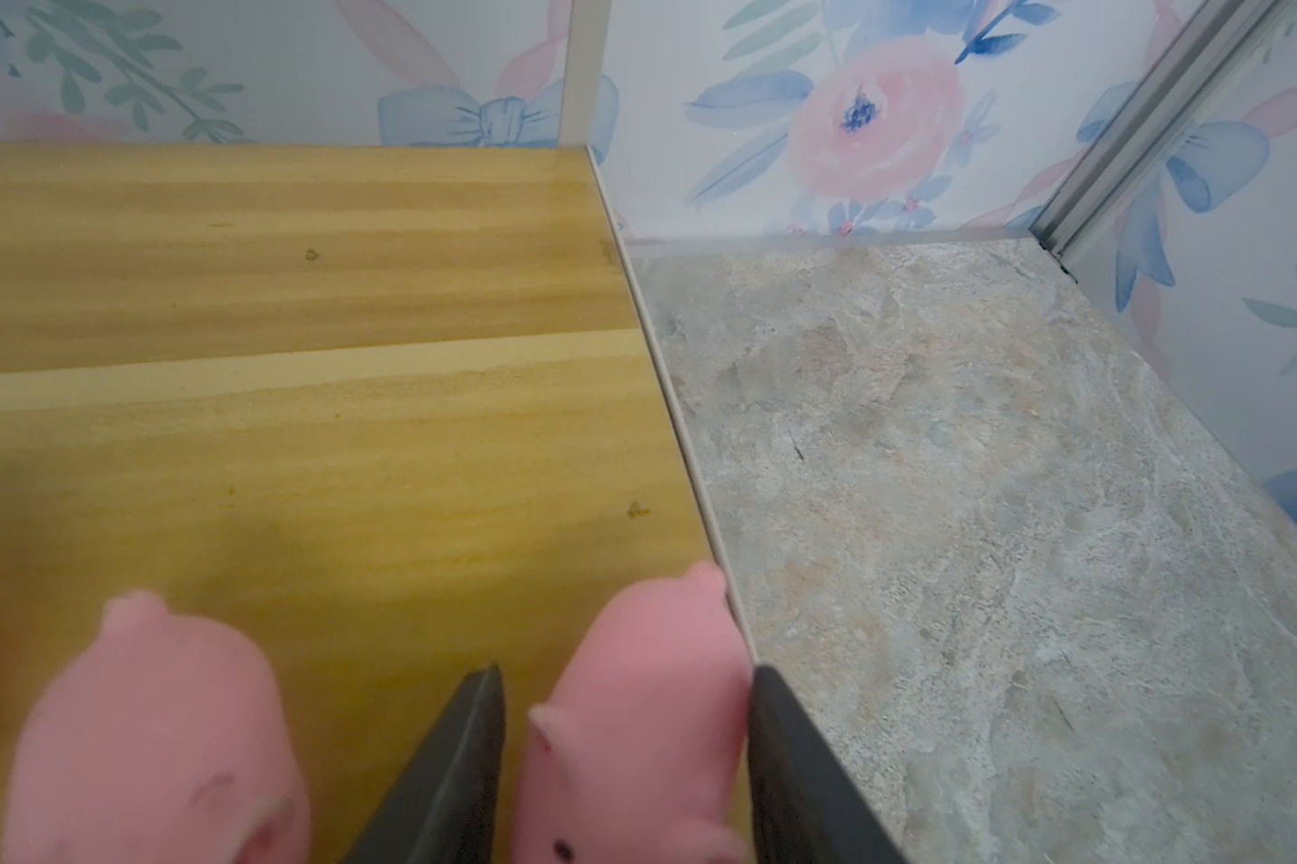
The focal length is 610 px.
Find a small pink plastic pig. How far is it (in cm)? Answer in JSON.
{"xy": [641, 719], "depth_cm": 8.1}
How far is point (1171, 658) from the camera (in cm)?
31.4
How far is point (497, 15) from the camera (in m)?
0.33
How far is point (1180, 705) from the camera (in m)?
0.30
